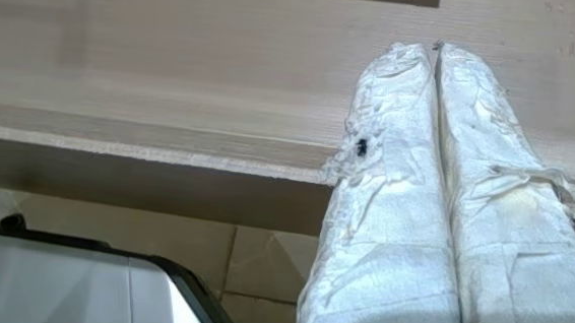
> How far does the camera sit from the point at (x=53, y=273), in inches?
21.0 in.
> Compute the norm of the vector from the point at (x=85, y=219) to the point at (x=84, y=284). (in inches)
11.7 in.
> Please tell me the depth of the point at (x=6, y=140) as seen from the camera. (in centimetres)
33.2 cm.
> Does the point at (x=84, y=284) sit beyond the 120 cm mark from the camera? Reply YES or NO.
NO.
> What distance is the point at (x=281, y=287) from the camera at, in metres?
0.744 m.
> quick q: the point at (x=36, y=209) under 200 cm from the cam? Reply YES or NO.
YES.
